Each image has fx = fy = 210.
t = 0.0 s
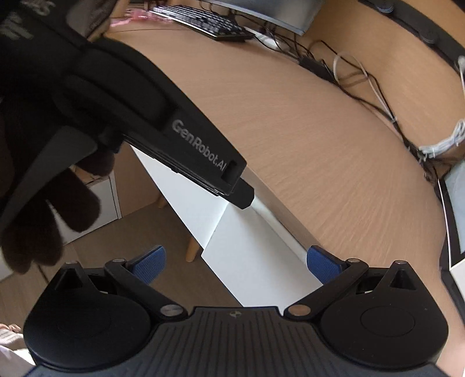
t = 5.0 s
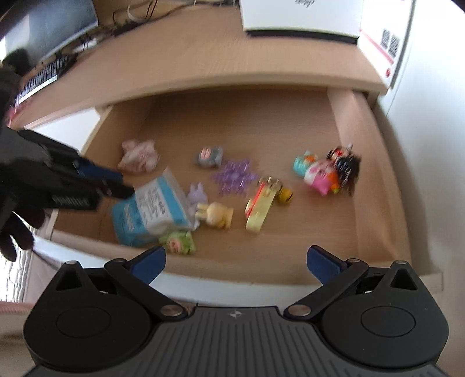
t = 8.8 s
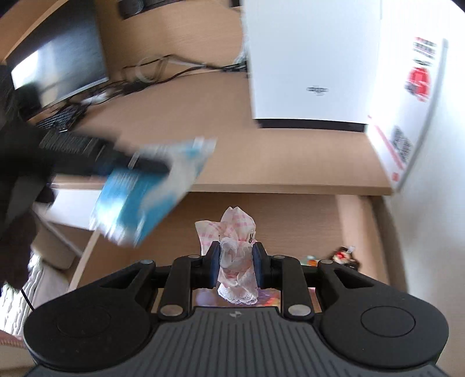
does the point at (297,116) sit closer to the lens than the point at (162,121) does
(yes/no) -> Yes.
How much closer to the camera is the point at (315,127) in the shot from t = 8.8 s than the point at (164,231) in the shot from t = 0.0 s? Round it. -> 70 cm.
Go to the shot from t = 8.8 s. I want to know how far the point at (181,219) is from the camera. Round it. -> 42 cm.
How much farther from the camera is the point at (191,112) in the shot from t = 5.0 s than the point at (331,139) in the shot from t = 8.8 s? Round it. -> 6 cm.
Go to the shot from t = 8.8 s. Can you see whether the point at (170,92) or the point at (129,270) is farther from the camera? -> The point at (170,92).
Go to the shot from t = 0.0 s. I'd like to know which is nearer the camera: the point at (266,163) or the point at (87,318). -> The point at (87,318).
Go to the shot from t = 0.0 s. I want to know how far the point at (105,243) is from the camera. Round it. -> 95 cm.
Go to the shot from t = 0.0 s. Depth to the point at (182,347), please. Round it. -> 4 cm.
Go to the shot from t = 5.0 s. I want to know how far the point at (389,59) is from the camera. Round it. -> 21 cm.
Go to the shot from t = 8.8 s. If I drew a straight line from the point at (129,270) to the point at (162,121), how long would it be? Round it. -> 45 cm.
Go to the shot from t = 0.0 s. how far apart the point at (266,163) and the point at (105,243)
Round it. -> 104 cm.
